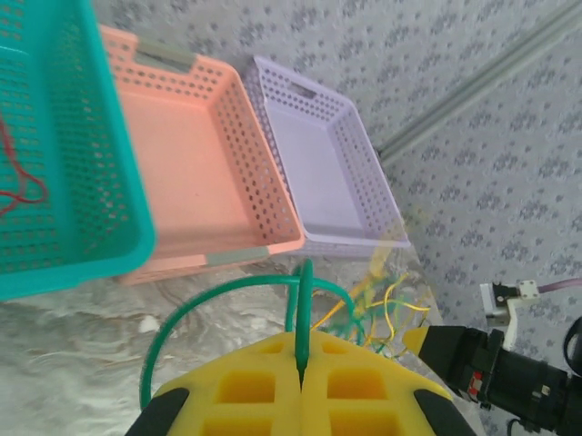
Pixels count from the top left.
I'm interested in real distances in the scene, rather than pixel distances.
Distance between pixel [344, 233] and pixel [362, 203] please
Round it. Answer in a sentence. It's about 9 centimeters.
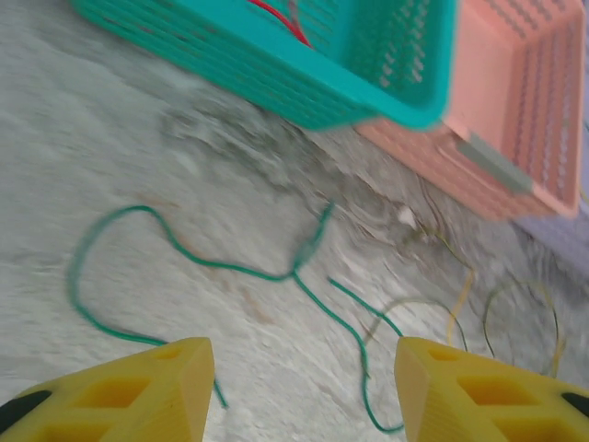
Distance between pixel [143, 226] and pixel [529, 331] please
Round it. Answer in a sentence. It's about 40 centimeters.
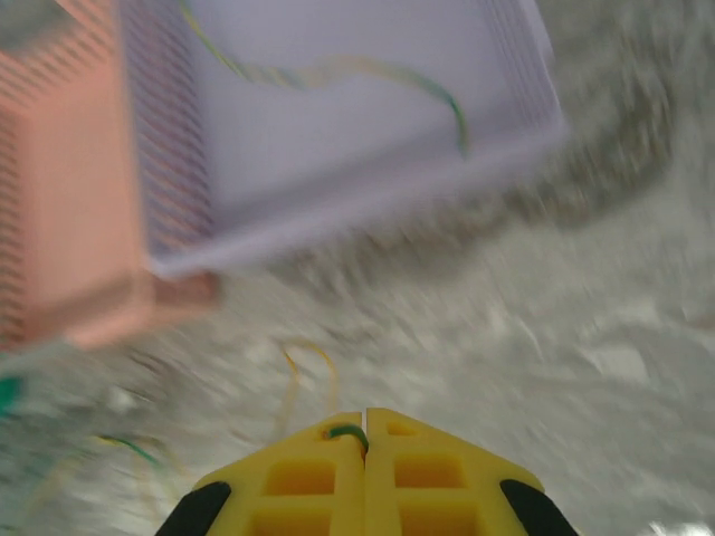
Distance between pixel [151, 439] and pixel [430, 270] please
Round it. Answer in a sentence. It's about 25 centimeters.
